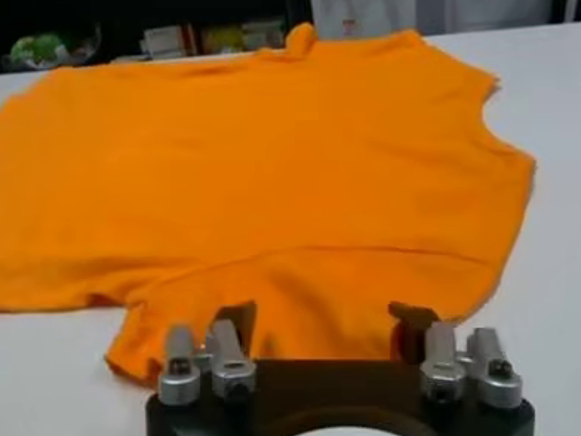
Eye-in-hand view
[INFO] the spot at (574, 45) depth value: 19.4in
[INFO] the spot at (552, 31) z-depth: 20.9in
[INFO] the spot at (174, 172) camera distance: 15.3in
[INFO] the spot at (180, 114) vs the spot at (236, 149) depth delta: 3.2in
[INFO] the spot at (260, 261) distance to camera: 10.8in
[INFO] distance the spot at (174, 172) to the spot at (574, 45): 16.7in
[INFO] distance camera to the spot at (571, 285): 9.5in
